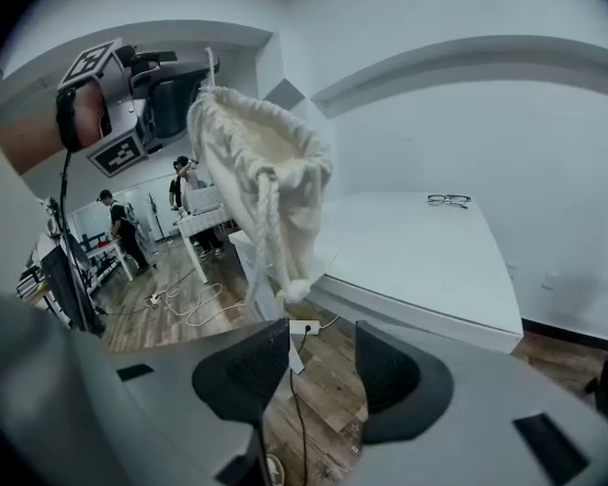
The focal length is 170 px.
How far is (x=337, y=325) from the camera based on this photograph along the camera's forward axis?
1029 mm

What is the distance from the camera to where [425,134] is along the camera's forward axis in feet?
2.174

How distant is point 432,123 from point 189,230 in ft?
7.436

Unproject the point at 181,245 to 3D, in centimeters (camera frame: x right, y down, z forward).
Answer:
(-298.6, 7.1, 359.5)

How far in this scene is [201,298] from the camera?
1601mm

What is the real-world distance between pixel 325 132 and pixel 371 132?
377 millimetres

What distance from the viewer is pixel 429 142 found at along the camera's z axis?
0.664 meters

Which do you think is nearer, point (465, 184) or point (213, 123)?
point (213, 123)

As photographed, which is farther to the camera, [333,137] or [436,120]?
[333,137]

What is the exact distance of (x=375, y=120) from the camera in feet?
2.766

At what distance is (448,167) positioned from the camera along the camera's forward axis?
2.099 ft

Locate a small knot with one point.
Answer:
(293, 289)

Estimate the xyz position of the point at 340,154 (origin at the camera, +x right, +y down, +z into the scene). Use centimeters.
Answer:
(27.7, -69.2, 116.3)

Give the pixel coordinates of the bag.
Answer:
(262, 148)

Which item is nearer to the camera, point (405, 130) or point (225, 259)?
point (405, 130)

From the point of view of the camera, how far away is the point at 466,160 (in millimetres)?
549

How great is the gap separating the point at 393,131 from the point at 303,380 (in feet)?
4.986

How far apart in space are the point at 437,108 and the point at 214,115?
1056mm

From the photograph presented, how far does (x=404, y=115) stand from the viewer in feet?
2.300

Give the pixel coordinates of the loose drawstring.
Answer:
[267, 224]
